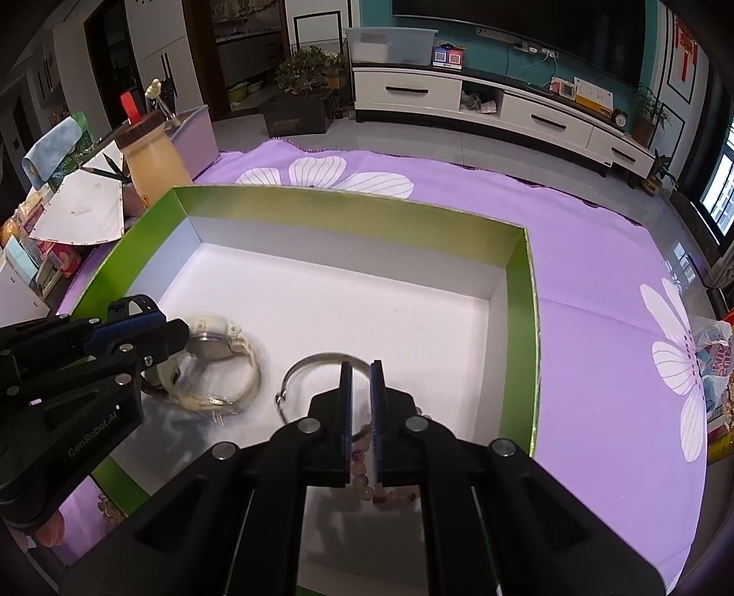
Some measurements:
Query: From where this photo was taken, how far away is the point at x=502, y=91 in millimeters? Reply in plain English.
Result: It's 1095 mm away.
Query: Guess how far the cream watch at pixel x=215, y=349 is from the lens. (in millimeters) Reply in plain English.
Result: I'd say 164 mm.
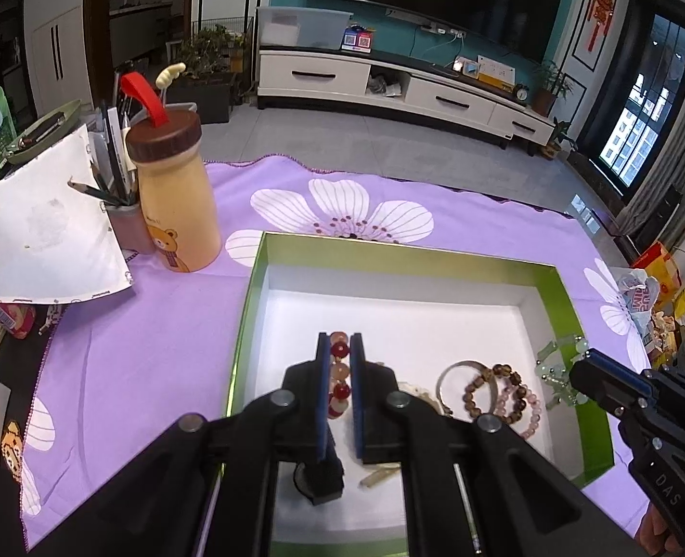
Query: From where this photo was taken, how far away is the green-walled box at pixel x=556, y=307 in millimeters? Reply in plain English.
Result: It's 234 mm away.
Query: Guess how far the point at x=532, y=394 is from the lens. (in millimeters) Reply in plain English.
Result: I'd say 228 mm.
